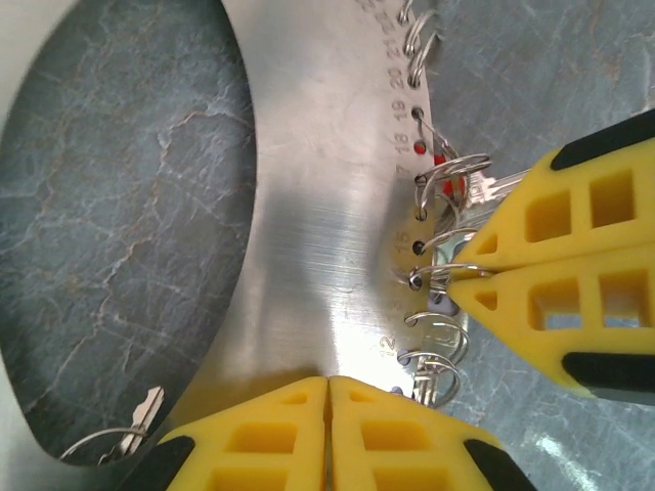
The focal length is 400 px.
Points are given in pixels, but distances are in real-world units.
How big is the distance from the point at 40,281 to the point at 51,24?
0.198 ft

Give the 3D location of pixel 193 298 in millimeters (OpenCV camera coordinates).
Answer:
(-32, 13, 99)

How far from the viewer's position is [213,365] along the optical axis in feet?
0.315

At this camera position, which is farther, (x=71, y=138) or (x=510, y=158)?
(x=510, y=158)

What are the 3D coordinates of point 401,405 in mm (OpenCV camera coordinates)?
(15, 30, 75)

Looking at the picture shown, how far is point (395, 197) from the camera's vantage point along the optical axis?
11.3 centimetres

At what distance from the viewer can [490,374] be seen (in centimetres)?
13.2

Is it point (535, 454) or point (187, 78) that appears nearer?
point (187, 78)

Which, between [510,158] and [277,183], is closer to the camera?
[277,183]

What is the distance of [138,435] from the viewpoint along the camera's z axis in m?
0.091

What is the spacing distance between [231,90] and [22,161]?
0.052 m

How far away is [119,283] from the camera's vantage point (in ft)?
0.306

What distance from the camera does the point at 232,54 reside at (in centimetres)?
11.0

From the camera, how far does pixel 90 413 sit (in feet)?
0.289

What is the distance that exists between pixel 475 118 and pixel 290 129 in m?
0.073

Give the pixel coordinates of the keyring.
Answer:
(307, 205)

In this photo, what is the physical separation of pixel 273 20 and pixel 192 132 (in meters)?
0.039

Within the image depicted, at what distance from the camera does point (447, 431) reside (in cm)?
6.6
